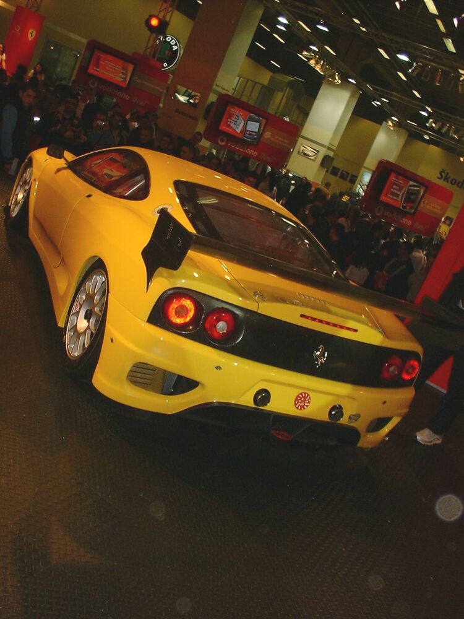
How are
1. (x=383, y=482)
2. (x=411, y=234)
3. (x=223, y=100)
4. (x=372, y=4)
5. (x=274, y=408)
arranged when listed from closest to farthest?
(x=274, y=408)
(x=383, y=482)
(x=223, y=100)
(x=372, y=4)
(x=411, y=234)

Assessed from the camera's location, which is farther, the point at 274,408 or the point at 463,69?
the point at 463,69

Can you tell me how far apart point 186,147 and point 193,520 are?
9.22 m

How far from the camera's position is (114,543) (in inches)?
98.0

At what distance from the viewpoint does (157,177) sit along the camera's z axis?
3.93m

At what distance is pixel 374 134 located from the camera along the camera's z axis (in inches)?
1356

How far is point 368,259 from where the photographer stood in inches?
382

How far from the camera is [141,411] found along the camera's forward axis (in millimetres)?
3104

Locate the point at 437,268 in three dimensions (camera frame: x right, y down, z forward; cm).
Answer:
(243, -48, 770)

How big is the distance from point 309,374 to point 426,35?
1590 centimetres

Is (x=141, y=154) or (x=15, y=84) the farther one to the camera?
(x=15, y=84)

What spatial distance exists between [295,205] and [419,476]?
30.5 feet

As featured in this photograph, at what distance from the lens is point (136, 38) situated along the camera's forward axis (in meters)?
27.0

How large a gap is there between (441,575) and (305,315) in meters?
1.46

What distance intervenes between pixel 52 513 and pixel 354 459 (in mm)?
2277

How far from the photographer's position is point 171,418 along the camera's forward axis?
124 inches

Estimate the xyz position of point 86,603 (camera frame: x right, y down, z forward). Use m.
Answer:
(-0.48, 0.96, 2.13)

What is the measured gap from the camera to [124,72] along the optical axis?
13367 mm

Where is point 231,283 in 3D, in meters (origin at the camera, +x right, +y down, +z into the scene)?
(0.00, -0.12, 3.03)

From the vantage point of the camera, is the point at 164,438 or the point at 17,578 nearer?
the point at 17,578

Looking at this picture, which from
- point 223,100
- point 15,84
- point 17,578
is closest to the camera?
point 17,578

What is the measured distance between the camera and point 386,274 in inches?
364

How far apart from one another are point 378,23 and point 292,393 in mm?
16856
